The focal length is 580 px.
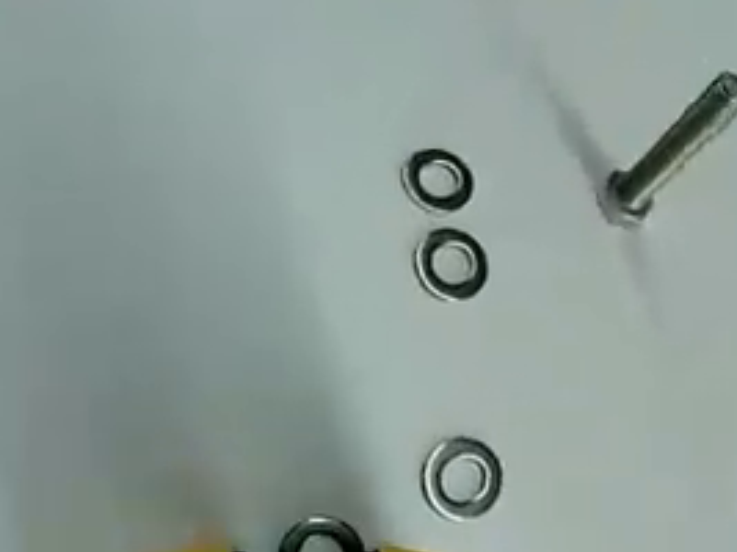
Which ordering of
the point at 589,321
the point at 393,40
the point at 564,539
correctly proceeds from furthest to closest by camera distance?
the point at 393,40
the point at 589,321
the point at 564,539

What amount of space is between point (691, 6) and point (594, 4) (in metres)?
0.060

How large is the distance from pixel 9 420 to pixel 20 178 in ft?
0.230

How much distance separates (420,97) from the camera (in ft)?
0.554

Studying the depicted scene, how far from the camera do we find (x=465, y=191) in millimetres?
159

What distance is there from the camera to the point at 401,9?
0.182 m

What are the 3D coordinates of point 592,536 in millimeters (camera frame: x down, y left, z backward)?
(65, -60, -132)

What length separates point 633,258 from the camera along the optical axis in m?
0.160

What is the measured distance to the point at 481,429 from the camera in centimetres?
13.8

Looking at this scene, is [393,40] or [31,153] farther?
[393,40]

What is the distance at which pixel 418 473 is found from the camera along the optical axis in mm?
132

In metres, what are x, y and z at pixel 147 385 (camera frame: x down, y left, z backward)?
(0.026, 0.052, -0.130)

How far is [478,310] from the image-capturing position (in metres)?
0.148

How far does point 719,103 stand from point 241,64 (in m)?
0.133

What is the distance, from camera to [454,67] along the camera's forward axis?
0.175 metres

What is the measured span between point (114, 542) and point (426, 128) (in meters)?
0.138

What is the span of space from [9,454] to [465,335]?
118 mm

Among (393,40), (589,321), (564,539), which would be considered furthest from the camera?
(393,40)

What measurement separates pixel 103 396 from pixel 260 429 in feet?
0.129

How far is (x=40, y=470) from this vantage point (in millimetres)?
119

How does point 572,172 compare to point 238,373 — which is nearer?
point 238,373

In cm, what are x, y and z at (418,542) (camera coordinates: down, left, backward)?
(6.2, -1.3, -12.7)

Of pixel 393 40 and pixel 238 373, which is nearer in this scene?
pixel 238 373
